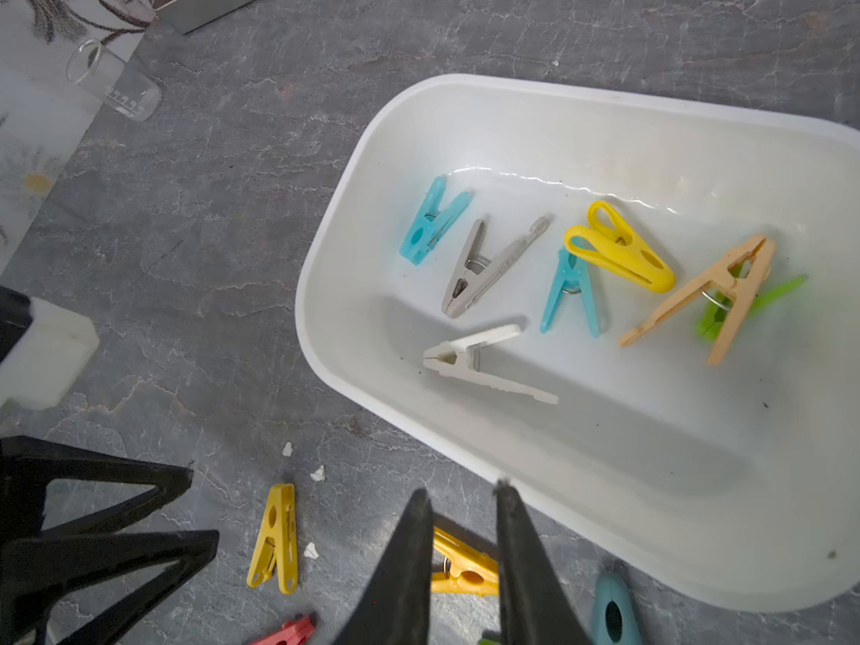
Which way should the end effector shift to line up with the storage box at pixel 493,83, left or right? Right.
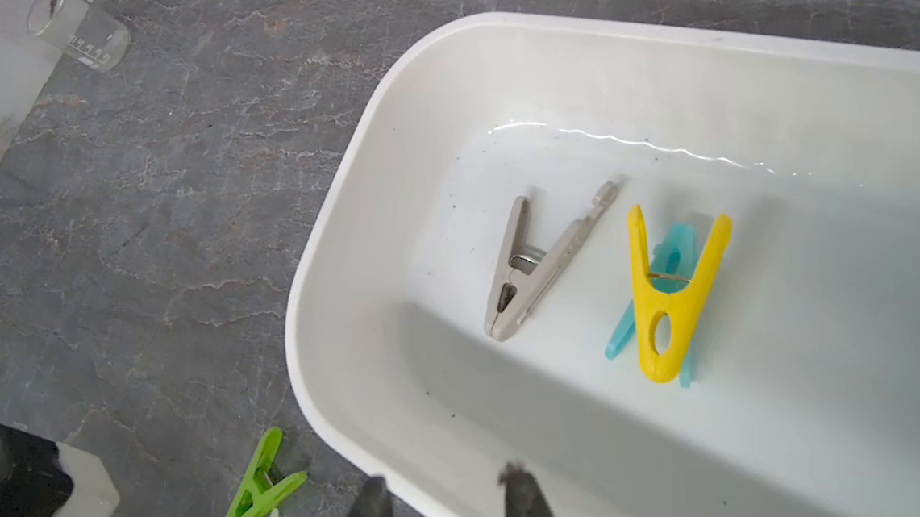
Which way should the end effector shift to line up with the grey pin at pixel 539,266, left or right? Right.
